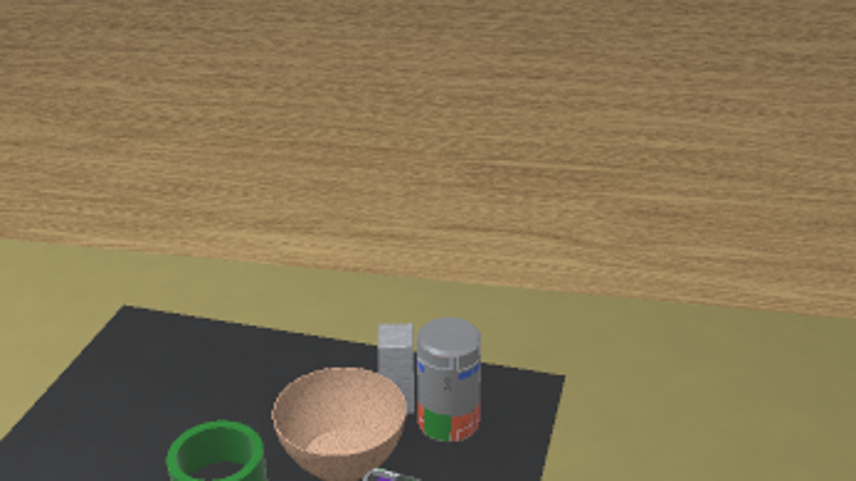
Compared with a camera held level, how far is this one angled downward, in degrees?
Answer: About 31°
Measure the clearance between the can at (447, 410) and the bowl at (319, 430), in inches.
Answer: About 0.9 inches
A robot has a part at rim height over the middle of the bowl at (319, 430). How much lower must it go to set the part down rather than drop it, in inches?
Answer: About 2.5 inches
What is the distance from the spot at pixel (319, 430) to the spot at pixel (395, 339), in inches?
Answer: About 5.1 inches
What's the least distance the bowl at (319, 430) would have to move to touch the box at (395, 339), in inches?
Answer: About 0.3 inches
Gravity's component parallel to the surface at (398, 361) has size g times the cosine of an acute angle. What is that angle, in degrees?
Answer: About 0°
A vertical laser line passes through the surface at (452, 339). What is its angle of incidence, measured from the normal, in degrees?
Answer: About 2°
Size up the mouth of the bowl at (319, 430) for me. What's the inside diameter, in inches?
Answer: About 5.2 inches
